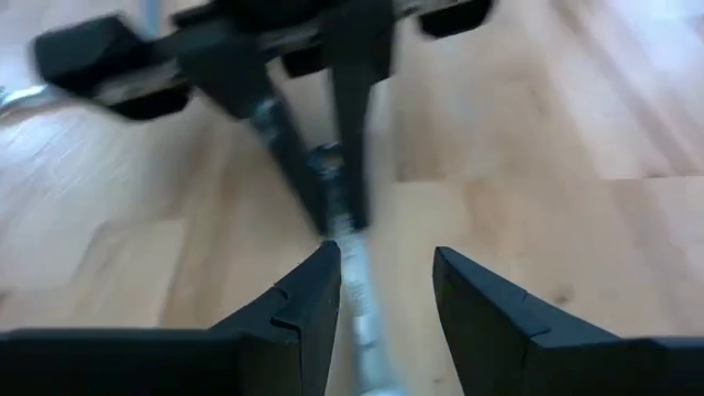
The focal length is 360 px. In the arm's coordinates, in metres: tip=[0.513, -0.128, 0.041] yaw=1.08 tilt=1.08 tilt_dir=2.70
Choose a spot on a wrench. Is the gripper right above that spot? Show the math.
Wrench: at (354, 264)
Going straight down, the gripper lands at: (390, 304)
Offset right in the image ≈ -0.013 m
Offset up in the image ≈ 0.016 m
Image right, in the arm's axes = (cos(yaw), sin(yaw)) = (cos(1.08), sin(1.08)) = (0.471, 0.882)
Image up, in the arm's axes = (-sin(yaw), cos(yaw)) = (-0.882, 0.471)
Move = offset right × image right + offset up × image up = -0.013 × (0.471, 0.882) + 0.016 × (-0.882, 0.471) = (-0.020, -0.004) m
Goal = tip + move = (0.513, -0.128) + (-0.020, -0.004) = (0.493, -0.132) m
Length of the move = √((-0.020)² + (-0.004)²) = 0.02040 m
Lined up (within 0.02 m)? 0.02040 ≥ 0.02, so no
